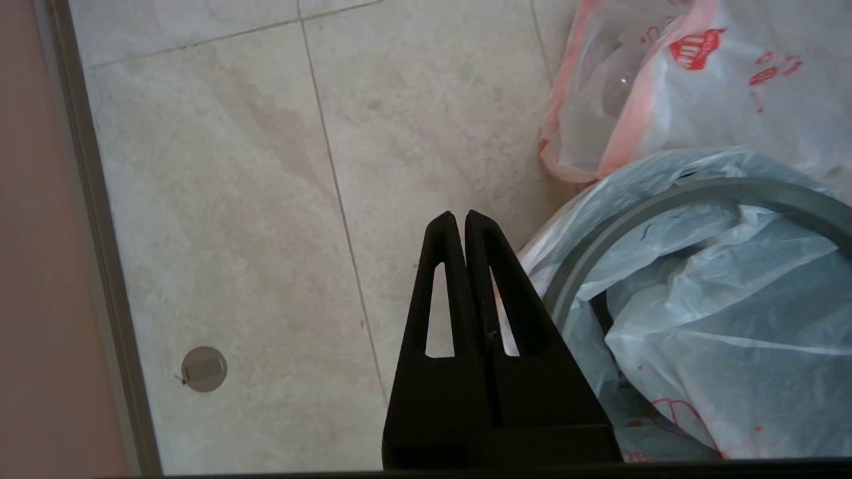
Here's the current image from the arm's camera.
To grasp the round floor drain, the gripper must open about 6.4 cm.
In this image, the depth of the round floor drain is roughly 57.9 cm.
